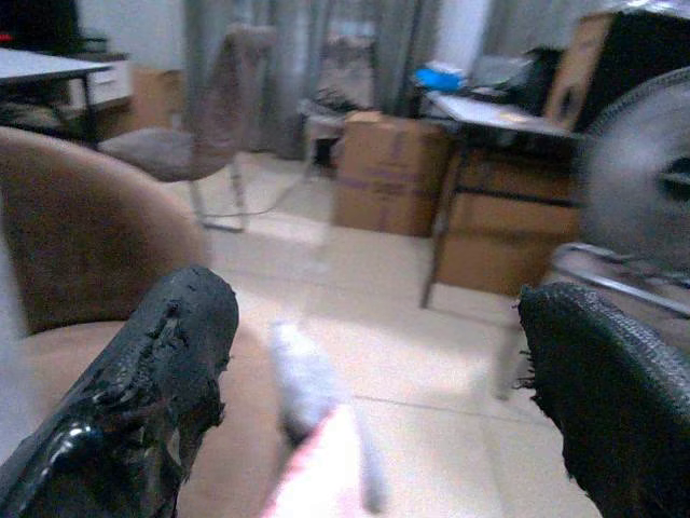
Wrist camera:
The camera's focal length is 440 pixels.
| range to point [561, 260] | 114.3 cm |
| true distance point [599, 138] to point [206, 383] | 121.4 cm |
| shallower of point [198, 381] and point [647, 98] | Point [198, 381] |
